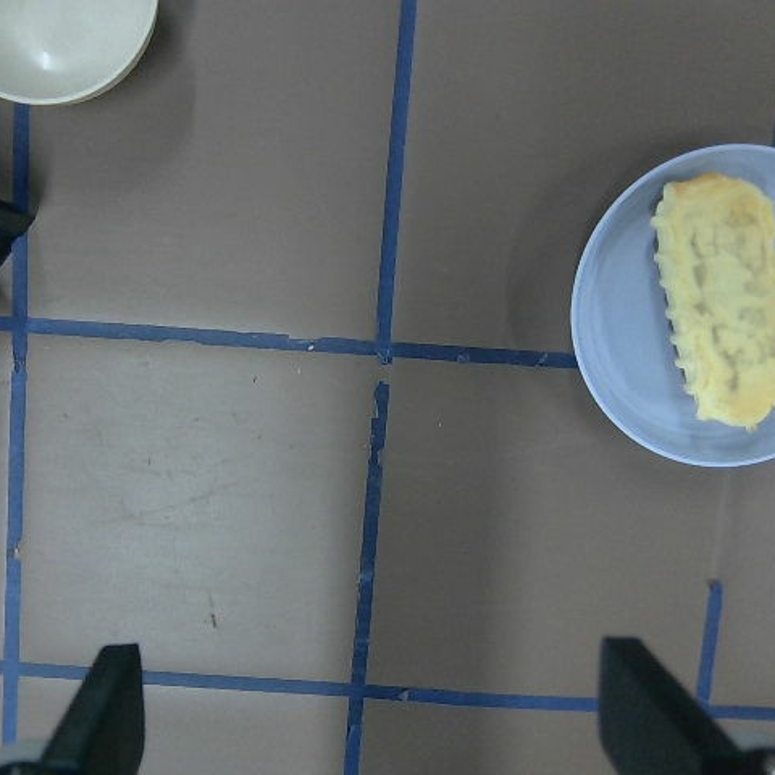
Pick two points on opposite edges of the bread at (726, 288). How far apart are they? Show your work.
Physical span ≈ 15.6 cm
Opposite edges: (703, 174), (754, 427)
Span in pixels = √((754 − 703)² + (427 − 174)²) = 258 px
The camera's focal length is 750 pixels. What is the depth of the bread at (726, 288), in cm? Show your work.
Depth = focal length × physical span / span in pixels = 750 × 15.6 / 258 = 45.3 cm
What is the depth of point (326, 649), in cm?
51.9
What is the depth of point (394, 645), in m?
0.518
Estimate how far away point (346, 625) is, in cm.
51.7
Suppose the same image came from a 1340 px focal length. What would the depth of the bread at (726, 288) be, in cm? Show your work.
Depth = focal length × physical span / span in pixels = 1340 × 15.6 / 258 = 81.0 cm
